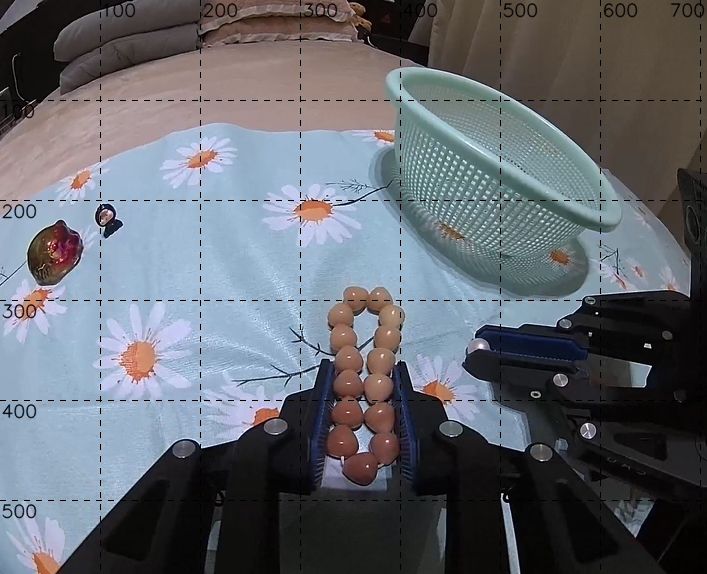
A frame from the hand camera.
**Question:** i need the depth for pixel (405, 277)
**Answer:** 165 millimetres

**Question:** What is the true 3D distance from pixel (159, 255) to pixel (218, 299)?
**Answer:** 50 millimetres

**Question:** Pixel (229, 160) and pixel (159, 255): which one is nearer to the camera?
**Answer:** pixel (159, 255)

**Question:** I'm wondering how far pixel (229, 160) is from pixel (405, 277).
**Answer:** 154 millimetres

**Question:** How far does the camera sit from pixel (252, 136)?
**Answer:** 232 millimetres

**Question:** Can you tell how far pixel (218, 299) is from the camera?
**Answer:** 131 millimetres

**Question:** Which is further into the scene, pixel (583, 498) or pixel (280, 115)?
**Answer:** pixel (280, 115)

